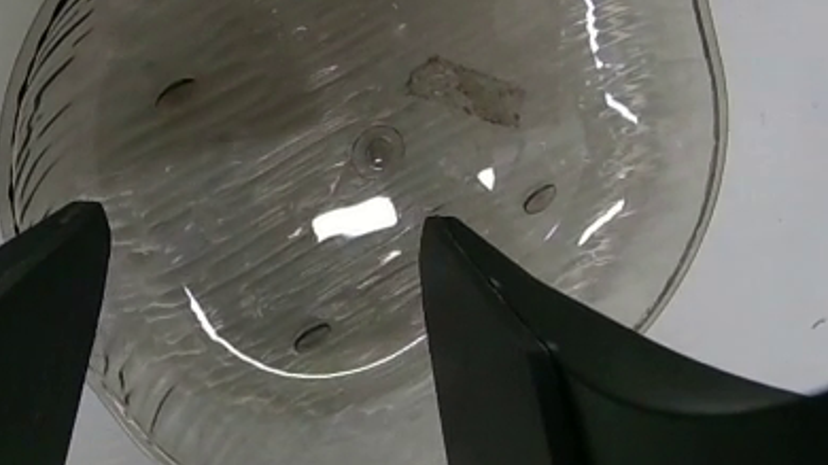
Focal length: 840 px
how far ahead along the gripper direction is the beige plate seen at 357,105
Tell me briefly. Looks like 3.3 centimetres.
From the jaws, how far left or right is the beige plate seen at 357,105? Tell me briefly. 1.9 centimetres right or so.
